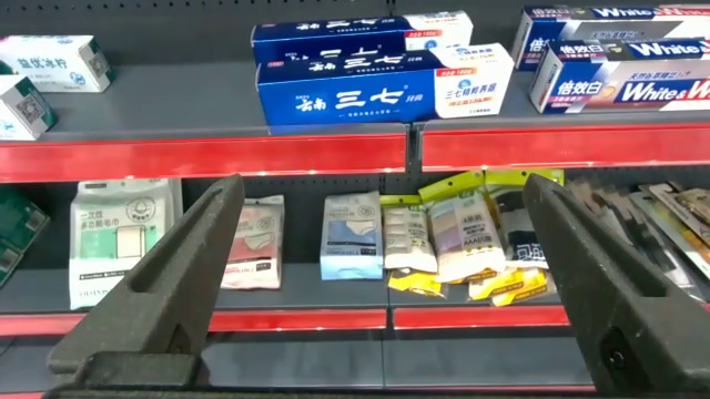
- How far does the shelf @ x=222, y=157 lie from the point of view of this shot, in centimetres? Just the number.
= 33.8
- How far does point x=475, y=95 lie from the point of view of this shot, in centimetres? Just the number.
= 31.8
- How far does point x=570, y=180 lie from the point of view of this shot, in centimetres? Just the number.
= 79.7
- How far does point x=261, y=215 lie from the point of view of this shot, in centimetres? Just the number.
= 72.8
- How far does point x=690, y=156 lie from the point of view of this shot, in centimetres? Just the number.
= 35.0
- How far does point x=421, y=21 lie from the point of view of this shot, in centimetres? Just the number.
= 35.7
